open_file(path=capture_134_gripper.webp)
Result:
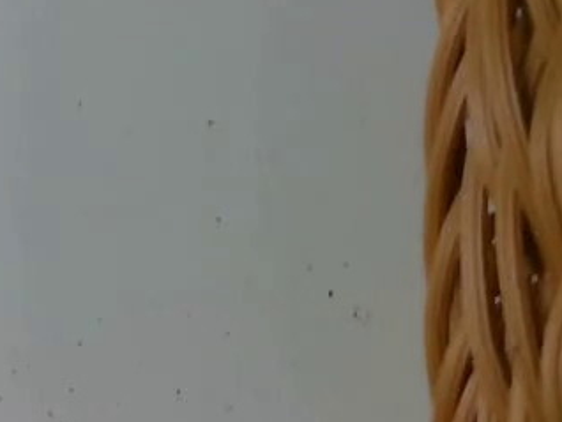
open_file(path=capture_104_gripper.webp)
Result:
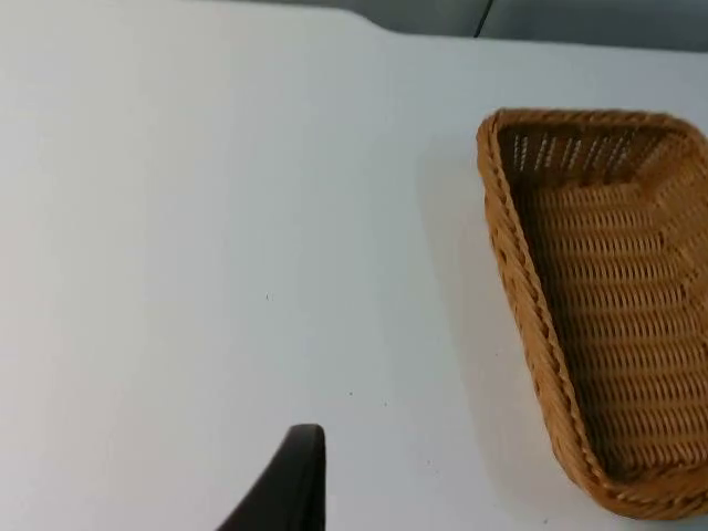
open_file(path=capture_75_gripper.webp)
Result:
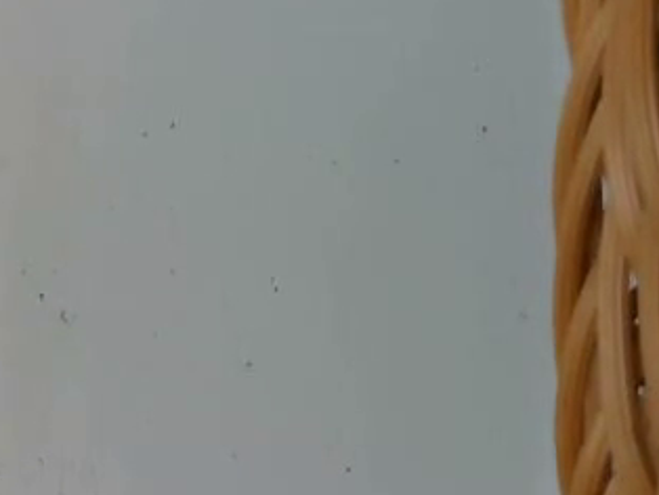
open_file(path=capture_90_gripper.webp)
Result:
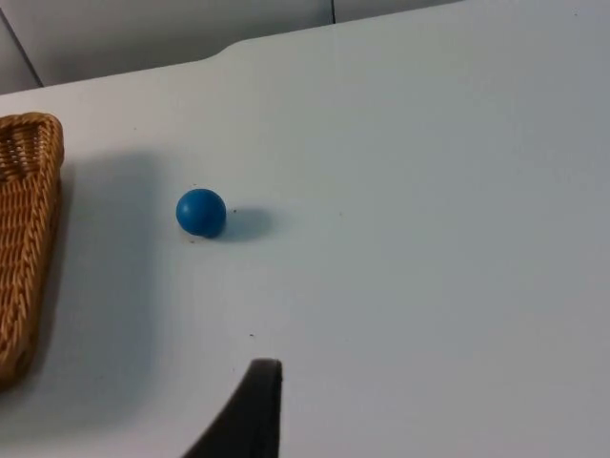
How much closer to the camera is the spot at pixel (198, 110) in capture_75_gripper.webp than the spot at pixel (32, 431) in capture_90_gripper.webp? 16.2 centimetres
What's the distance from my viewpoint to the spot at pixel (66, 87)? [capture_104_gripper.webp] roughly 51.1 centimetres
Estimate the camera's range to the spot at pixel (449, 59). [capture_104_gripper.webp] roughly 60.9 centimetres
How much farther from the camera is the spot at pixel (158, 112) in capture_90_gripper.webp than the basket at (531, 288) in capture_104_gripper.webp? 24.0 centimetres
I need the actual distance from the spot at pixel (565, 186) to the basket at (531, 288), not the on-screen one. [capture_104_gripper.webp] roughly 15.5 centimetres
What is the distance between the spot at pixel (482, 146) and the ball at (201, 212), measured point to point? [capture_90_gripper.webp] roughly 27.2 centimetres
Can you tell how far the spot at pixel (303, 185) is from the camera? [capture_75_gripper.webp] roughly 27.1 centimetres
